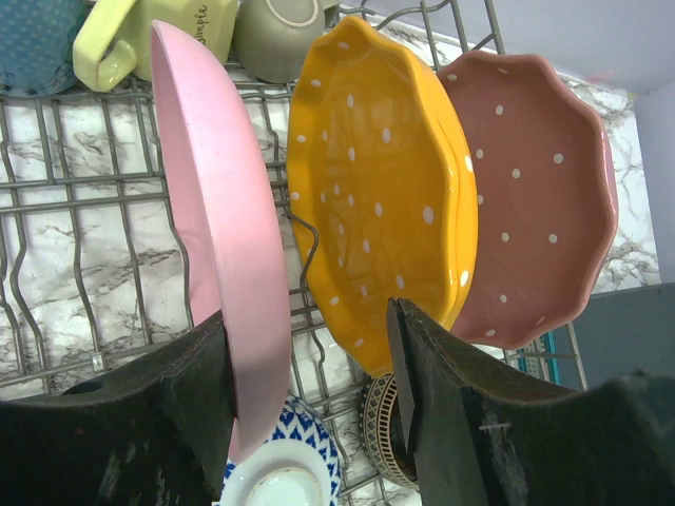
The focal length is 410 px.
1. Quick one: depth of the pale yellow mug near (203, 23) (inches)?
9.6 inches
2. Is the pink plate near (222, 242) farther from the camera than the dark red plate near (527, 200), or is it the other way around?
The dark red plate
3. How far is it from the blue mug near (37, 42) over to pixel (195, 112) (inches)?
7.2 inches
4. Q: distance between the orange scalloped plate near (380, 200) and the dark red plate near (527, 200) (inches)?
3.9 inches
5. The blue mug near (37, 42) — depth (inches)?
8.7 inches
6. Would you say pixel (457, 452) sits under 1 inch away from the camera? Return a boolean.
False
